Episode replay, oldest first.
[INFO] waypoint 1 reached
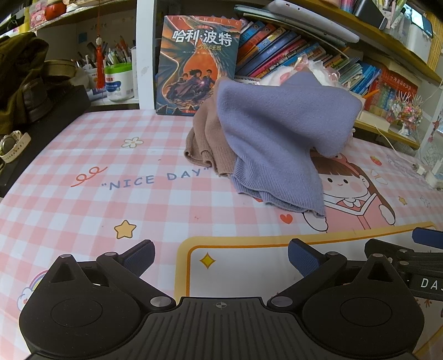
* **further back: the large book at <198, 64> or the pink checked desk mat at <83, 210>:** The large book
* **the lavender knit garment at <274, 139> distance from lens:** 255 millimeters
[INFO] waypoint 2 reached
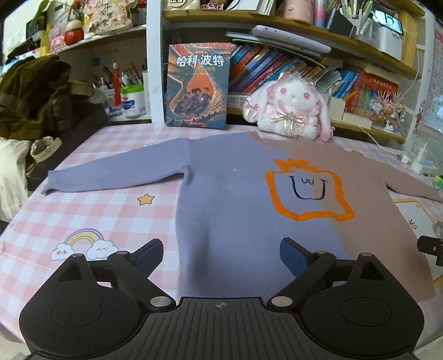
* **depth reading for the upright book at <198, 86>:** 472 millimeters
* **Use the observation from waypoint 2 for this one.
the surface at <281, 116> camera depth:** 479 millimeters
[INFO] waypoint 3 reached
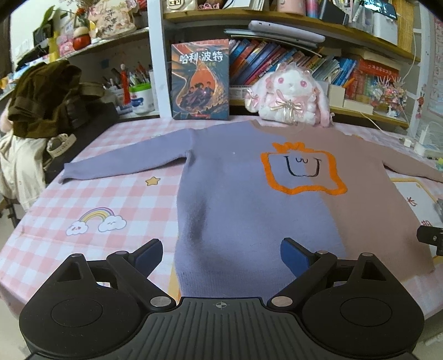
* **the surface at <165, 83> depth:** 525 millimeters
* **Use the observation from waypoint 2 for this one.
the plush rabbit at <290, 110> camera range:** 467 millimeters
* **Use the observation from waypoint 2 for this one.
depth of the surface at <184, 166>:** 325 millimeters
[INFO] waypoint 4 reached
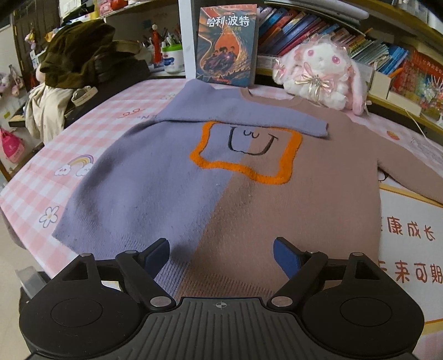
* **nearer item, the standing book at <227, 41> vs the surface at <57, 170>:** The surface at <57, 170>
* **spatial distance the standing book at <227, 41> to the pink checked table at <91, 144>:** 400 millimeters
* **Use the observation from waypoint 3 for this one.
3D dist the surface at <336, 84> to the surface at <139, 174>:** 679 millimeters
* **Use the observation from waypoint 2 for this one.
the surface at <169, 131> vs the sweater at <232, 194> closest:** The sweater at <232, 194>
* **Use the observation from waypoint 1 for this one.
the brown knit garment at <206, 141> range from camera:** 298 millimeters
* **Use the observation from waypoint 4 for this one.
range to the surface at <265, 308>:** 58 millimeters
